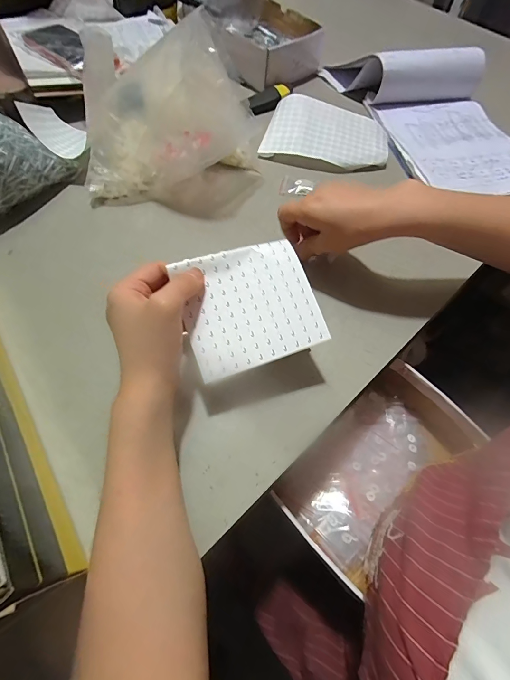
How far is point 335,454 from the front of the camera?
1.337ft

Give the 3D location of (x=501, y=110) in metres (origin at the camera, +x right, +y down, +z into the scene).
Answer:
(0.568, -0.528, 0.750)

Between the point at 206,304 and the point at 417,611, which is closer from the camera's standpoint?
the point at 417,611

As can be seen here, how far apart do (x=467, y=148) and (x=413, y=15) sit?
821 mm

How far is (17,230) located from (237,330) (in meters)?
0.334

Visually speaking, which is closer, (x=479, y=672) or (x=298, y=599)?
(x=479, y=672)

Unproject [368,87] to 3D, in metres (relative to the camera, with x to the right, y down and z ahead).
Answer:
(0.210, -0.468, 0.603)

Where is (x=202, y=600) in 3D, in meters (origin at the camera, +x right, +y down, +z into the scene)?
(-0.038, 0.185, 0.231)

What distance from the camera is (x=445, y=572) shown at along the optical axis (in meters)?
0.193

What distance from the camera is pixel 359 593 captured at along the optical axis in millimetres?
309

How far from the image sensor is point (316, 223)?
1.152ft

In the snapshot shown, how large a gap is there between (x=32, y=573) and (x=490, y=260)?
0.468 meters

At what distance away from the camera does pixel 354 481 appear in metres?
0.395

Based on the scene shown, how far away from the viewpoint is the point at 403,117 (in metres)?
0.582

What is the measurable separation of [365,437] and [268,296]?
229mm

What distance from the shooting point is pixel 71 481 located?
0.918ft

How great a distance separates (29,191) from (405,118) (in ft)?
2.023

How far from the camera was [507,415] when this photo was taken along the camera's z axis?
0.970 m

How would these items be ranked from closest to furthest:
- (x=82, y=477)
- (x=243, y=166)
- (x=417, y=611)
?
(x=417, y=611), (x=82, y=477), (x=243, y=166)

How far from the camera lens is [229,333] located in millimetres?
302

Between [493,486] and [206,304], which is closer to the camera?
[493,486]

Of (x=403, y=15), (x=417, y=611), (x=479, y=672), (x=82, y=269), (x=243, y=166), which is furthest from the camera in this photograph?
(x=403, y=15)

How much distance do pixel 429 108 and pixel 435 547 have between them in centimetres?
71.1
